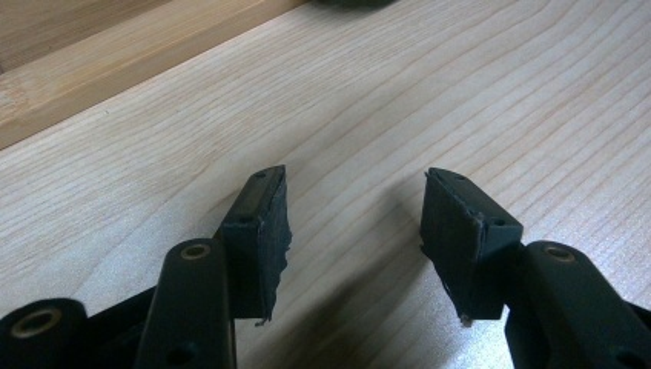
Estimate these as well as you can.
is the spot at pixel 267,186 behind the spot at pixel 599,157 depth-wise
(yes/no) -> no
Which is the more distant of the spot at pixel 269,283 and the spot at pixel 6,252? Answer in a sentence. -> Comparing the spot at pixel 6,252 and the spot at pixel 269,283, the more distant object is the spot at pixel 6,252.
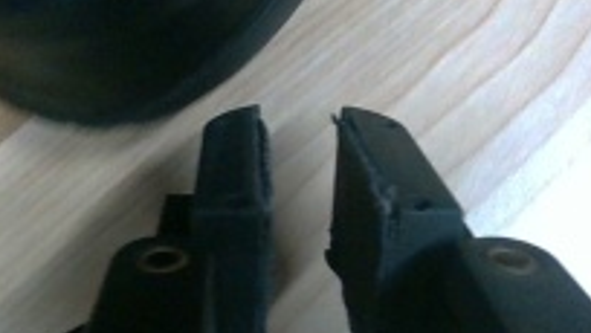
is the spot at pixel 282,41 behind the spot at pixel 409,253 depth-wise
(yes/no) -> yes
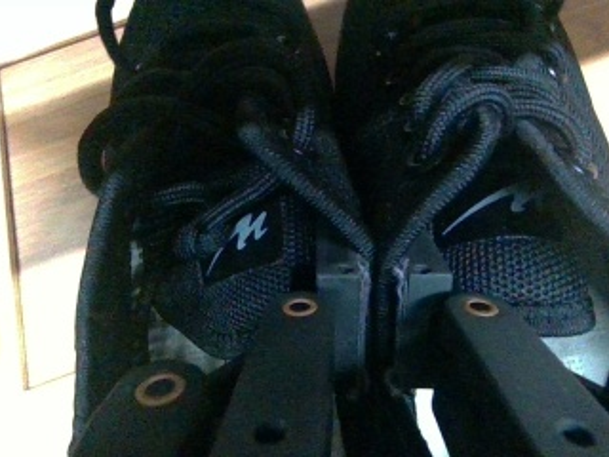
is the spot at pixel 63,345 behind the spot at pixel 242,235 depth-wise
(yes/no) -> yes
